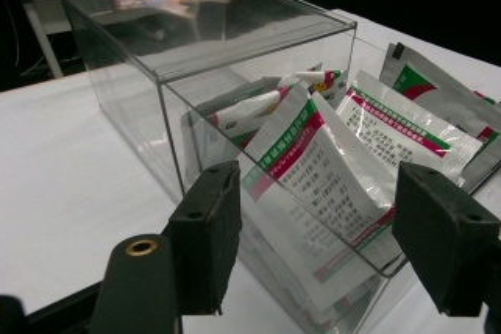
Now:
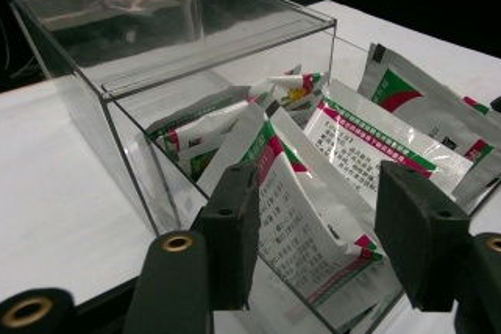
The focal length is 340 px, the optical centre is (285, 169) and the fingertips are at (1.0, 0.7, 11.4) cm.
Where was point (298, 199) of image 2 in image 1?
[337, 163]
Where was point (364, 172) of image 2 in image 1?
[386, 151]
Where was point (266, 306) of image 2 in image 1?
[297, 267]
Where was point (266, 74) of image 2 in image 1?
[290, 70]
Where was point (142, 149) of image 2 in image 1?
[184, 130]
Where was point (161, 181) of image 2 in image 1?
[197, 161]
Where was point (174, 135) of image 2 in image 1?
[214, 117]
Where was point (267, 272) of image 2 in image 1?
[303, 232]
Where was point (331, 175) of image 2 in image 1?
[360, 150]
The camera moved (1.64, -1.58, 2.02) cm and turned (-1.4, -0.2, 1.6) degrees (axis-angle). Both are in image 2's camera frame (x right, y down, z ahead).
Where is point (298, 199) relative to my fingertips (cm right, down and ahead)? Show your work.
In image 1: (337, 163)
Lens distortion: small
Corrected for the turn = (337, 163) rotated by (1.4, 0.2, -1.6) degrees = (338, 153)
Shift in y = 153 - 199 = -46 px
Pixels from centre = 153 - 169 = -16 px
Depth = (focal length * move down - pixels from centre * move ahead) / shift = (340 * (-1.58) - (-16) * 2.02) / (-46) = (-537.2 - (-32.32)) / (-46) = -504.88 / (-46) = 11.0 cm
Right of the camera = (x - centre x) * depth / focal length = (298 - 285) * 11.0 / 340 = 0.4 cm
Down from the camera = (y - centre y) * depth / focal length = (199 - 169) * 11.0 / 340 = 1.0 cm
Offset = (right, down, depth) - fingertips = (0.4, 1.0, 11.0) - (1.0, 0.7, 11.4) = (-0.6, 0.3, -0.4) cm
Between the fingers? yes
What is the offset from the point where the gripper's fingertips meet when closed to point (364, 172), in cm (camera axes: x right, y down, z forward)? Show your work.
In image 1: (386, 151)
Lens distortion: small
Corrected for the turn = (386, 151) rotated by (1.4, 0.2, -1.6) degrees = (387, 140)
Shift in y = 140 - 172 = -32 px
Pixels from centre = 140 - 169 = -29 px
Depth = (focal length * move down - pixels from centre * move ahead) / shift = (340 * (-1.58) - (-29) * 2.02) / (-32) = (-537.2 - (-58.58)) / (-32) = -478.62 / (-32) = 15.0 cm
Right of the camera = (x - centre x) * depth / focal length = (364 - 285) * 15.0 / 340 = 3.5 cm
Down from the camera = (y - centre y) * depth / focal length = (172 - 169) * 15.0 / 340 = 0.1 cm
Offset = (right, down, depth) - fingertips = (3.5, 0.1, 15.0) - (1.0, 0.7, 11.4) = (2.5, -0.6, 3.6) cm
Between the fingers? no
